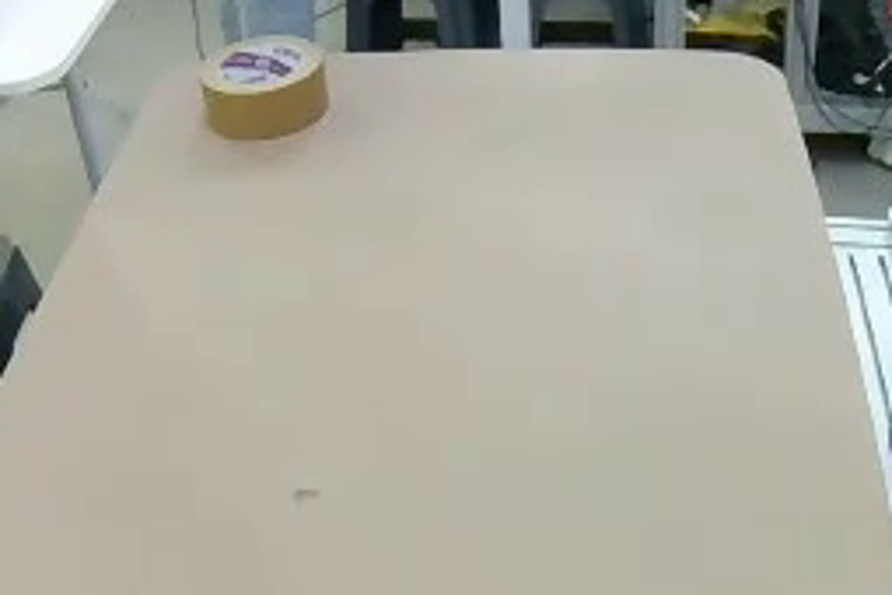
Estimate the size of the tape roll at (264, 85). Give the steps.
True span ≈ 10.7 cm
Opposite edges: (204, 87), (327, 87)
Span in the image = 327 - 204 = 123 px
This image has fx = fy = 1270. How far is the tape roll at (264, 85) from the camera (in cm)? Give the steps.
Distance from the camera = focal length * true span / span in the image = 1270 * 10.7 / 123 = 110.5 cm
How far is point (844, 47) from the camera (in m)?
2.485
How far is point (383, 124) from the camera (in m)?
1.073
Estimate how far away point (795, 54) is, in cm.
250.0
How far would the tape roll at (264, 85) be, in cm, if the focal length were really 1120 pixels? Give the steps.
Distance from the camera = focal length * true span / span in the image = 1120 * 10.7 / 123 = 97.4 cm
